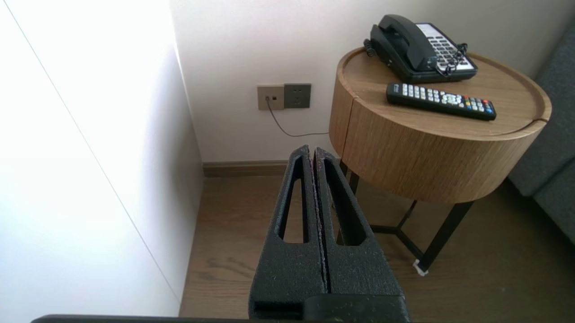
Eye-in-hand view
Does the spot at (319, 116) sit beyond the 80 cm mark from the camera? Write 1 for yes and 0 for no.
1
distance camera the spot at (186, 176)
87.1 cm.
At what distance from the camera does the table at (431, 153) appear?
46.9 cm.
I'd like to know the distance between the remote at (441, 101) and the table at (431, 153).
9.7 cm.
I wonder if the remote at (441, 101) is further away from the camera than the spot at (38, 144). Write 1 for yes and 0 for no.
1
